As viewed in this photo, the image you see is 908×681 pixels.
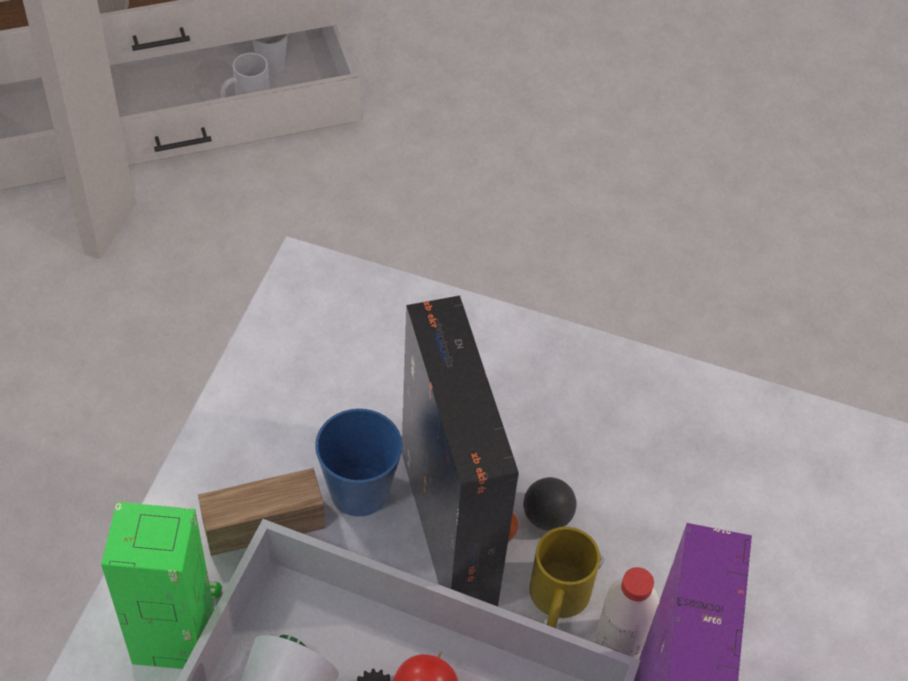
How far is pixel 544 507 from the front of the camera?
1579mm

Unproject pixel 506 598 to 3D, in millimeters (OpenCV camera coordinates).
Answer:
(55, 267, 1571)

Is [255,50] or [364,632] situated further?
[255,50]

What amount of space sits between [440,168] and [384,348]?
128.7cm

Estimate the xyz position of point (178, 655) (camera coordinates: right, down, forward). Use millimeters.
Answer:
(-270, 309, 1483)

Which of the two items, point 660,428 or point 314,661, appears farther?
point 660,428

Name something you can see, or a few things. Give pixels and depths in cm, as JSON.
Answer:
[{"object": "mug", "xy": [564, 564], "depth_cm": 159.3}, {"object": "block", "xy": [257, 503], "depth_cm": 156.1}]

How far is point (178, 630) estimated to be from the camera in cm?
143.4

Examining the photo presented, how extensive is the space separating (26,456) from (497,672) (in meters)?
1.304

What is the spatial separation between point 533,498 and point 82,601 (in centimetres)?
109.6

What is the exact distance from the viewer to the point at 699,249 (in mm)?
2897

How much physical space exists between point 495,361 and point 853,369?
3.970 feet

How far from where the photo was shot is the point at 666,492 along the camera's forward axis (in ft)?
5.427

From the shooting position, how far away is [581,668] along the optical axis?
149.9cm

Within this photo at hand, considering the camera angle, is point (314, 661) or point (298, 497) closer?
point (314, 661)

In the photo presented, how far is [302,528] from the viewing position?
5.233 feet

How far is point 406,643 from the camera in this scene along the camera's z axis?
5.031 ft

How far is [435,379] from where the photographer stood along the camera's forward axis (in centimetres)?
139.9
